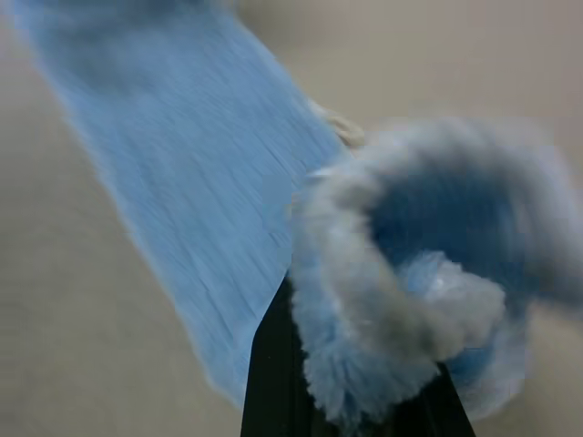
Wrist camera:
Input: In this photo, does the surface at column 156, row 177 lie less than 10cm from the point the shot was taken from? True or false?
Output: false
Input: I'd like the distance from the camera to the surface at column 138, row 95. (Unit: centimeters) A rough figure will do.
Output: The distance from the camera to the surface at column 138, row 95 is 19cm.
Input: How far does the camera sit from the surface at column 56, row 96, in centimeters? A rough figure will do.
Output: From the lens, the surface at column 56, row 96 is about 18cm away.
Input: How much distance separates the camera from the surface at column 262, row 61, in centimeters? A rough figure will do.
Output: The depth of the surface at column 262, row 61 is 21cm.
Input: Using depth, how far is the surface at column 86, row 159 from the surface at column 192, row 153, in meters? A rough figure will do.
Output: The distance of the surface at column 86, row 159 from the surface at column 192, row 153 is about 0.05m.
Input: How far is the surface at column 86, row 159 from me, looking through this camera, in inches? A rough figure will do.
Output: From where the picture was taken, the surface at column 86, row 159 is about 7in away.
